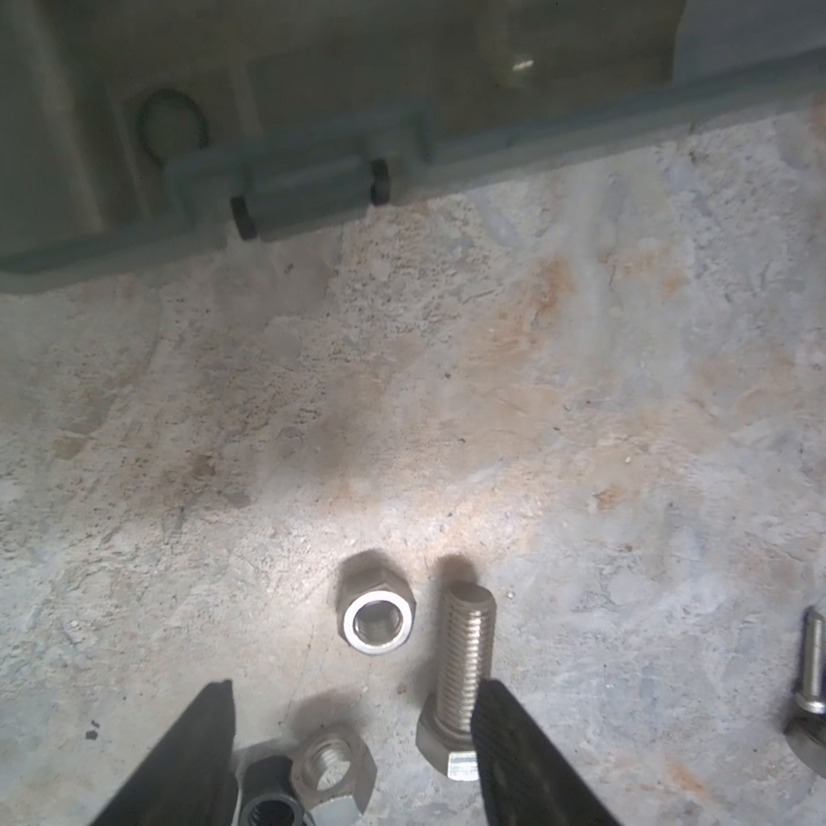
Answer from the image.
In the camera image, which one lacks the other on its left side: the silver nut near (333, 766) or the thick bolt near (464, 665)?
The silver nut.
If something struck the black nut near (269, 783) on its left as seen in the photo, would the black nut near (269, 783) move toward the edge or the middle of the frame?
The middle.
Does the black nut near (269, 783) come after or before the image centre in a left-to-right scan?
Before.
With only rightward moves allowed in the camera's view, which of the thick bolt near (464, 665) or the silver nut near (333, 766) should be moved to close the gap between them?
The silver nut.
